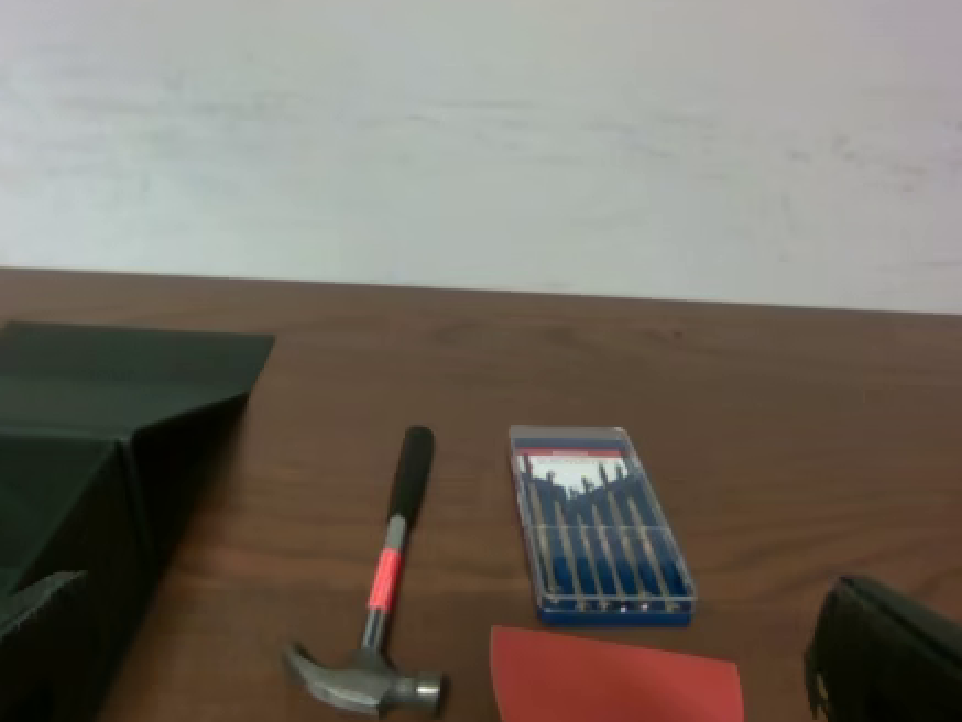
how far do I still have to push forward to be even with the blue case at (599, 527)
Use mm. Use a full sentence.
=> The blue case at (599, 527) lies ahead of the gripper tips, along the gripper axis, by 219 millimeters.
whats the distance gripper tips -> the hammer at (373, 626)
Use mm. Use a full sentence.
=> The straight-line distance between the gripper tips and the hammer at (373, 626) is 210 millimeters.
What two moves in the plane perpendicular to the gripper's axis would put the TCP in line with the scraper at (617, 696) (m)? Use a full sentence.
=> It's 0.067 meters right and 0.148 meters down in the gripper's frame.
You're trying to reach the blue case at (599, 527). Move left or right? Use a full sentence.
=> Compared with the jaws, the blue case at (599, 527) is off to the right.
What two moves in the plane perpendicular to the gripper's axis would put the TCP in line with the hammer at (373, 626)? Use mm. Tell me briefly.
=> Shift 26 millimeters left and 144 millimeters down.
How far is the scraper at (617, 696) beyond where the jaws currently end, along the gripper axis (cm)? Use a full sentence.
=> Projected onto the approach axis, the distance from the fingertips to the scraper at (617, 696) comes to 11.9 centimeters.
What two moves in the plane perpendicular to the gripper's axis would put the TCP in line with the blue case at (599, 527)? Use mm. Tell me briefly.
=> The gripper should go 81 millimeters right and 145 millimeters down.
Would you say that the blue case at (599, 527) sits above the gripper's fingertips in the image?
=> Yes.
